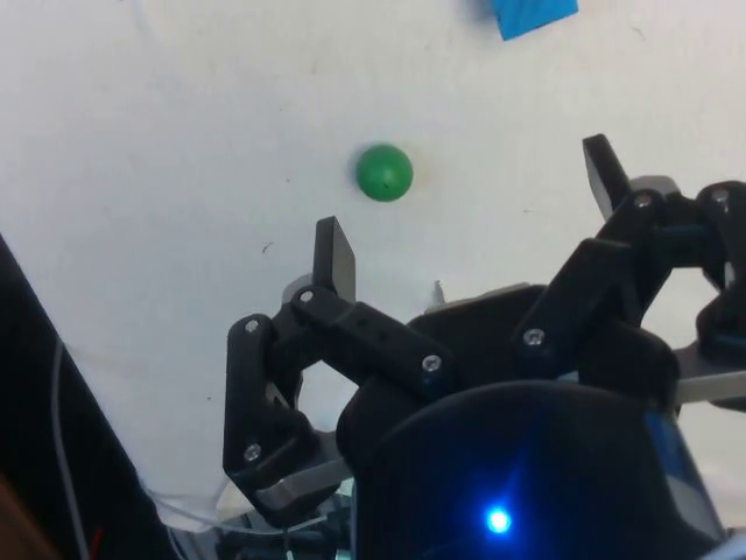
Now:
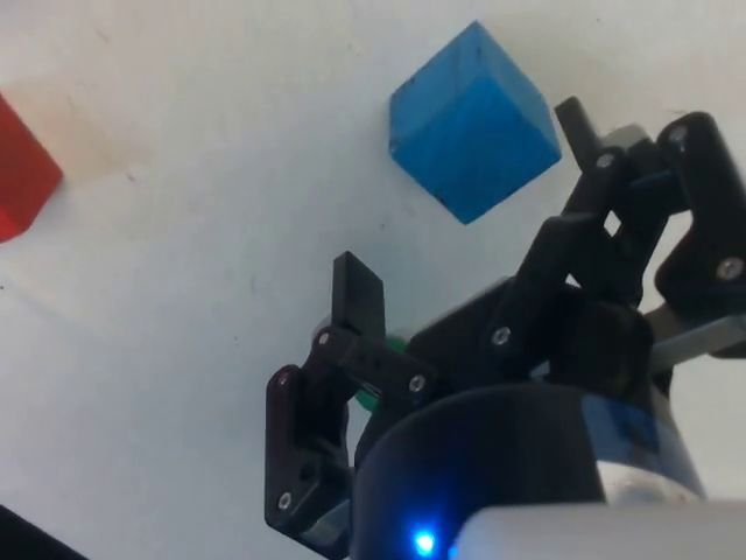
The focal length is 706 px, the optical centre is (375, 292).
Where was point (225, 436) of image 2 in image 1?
[226, 202]
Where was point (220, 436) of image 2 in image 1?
[222, 201]
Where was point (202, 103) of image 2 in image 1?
out of view
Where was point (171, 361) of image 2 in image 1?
[220, 114]
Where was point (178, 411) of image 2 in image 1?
[201, 165]
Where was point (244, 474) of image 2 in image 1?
[223, 245]
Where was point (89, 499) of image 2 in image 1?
[77, 234]
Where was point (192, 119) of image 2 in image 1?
out of view
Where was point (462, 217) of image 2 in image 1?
[504, 32]
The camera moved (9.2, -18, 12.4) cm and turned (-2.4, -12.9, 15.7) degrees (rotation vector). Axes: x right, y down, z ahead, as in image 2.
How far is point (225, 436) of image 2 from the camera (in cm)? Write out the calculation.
Same point in image 1: (226, 202)
Lens distortion: small
Without the rotation = (226, 202) rotated by (2.4, 12.9, -15.7) degrees = (363, 196)
Parallax in y = 196 - 436 = -240 px
Pixels from centre = 196 - 292 = -96 px
Depth = (focal length * move down - pixels from centre * move ahead) / parallax = (706 * (-18) - (-96) * 12.4) / (-240) = (-12708 - (-1190.4)) / (-240) = -11517.6 / (-240) = 48.0 cm
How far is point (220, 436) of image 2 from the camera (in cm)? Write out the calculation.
Same point in image 1: (222, 201)
Lens distortion: small
Without the rotation = (222, 201) rotated by (2.4, 12.9, -15.7) degrees = (359, 196)
Parallax in y = 196 - 436 = -240 px
Pixels from centre = 196 - 292 = -96 px
Depth = (focal length * move down - pixels from centre * move ahead) / parallax = (706 * (-18) - (-96) * 12.4) / (-240) = (-12708 - (-1190.4)) / (-240) = -11517.6 / (-240) = 48.0 cm
